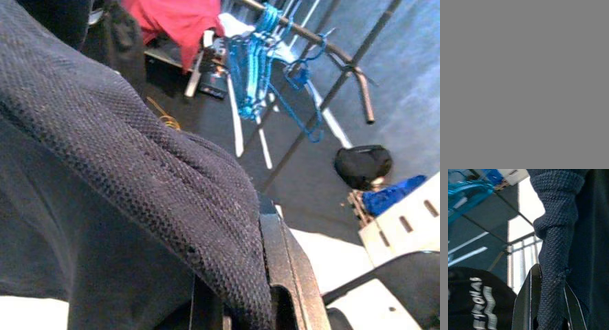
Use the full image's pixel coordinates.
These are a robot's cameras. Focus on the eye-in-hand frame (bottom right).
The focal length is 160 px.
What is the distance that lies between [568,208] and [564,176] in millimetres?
15

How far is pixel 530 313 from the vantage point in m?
0.066

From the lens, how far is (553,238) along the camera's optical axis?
0.068 metres

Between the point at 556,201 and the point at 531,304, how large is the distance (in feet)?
0.152

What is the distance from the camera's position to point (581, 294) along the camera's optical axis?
9.5 centimetres

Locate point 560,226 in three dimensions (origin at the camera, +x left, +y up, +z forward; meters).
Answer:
(-0.014, 0.010, 0.069)

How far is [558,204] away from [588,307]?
63mm

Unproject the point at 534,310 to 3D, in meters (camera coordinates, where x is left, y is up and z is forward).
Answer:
(-0.003, -0.026, 0.067)

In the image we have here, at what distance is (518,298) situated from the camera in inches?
2.94

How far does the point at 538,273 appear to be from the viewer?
0.087m

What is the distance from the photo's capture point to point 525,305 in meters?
0.069

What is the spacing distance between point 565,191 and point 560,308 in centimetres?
5.0

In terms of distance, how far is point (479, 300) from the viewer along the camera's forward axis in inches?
20.68

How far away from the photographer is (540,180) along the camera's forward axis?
0.076m

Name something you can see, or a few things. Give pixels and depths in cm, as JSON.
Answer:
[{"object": "knit fabric", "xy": [556, 244], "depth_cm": 6.7}]
